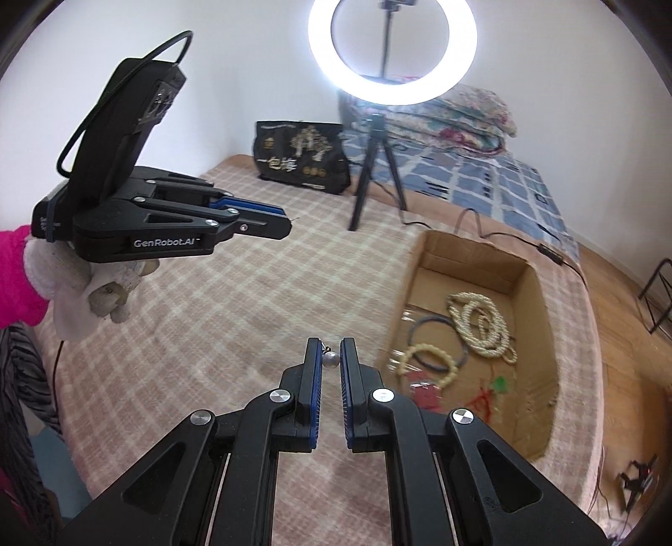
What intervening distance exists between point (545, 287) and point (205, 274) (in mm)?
547

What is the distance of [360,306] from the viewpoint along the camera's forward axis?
0.307 m

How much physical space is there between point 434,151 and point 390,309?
88.6cm

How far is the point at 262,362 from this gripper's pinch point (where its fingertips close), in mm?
149

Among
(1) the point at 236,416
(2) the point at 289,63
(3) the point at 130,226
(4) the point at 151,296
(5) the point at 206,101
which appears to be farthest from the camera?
(2) the point at 289,63

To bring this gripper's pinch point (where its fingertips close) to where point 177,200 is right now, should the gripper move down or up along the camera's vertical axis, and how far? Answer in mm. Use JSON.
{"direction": "up", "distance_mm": 94}

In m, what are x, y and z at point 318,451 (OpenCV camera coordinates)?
(-0.011, 0.148, 0.186)

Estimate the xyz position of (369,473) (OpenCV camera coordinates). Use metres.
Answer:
(0.032, 0.164, 0.171)

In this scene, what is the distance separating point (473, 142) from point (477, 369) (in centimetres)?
100.3

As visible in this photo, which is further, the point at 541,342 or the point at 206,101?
the point at 206,101

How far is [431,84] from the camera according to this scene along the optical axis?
0.858ft

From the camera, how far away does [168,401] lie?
0.682 feet

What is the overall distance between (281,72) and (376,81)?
597mm

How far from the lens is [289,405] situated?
0.076 meters

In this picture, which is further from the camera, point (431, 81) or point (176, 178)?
point (431, 81)

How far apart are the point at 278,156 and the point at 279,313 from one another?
400mm

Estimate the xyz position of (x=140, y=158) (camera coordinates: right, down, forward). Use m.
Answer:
(-0.458, -0.292, 0.448)

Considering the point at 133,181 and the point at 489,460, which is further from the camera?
the point at 133,181

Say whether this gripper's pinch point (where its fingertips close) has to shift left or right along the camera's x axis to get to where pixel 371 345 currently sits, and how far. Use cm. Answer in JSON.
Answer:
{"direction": "right", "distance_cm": 4.1}

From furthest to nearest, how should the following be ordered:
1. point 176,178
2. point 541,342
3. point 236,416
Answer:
point 541,342 → point 176,178 → point 236,416

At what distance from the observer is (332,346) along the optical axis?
265mm

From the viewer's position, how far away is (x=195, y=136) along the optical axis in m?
0.558

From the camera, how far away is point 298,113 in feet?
2.781

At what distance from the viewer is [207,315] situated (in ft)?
0.959

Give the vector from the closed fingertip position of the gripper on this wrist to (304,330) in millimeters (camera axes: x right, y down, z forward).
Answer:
(-30, 20, 151)

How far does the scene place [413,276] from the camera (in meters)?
0.333

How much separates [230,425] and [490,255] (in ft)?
1.134
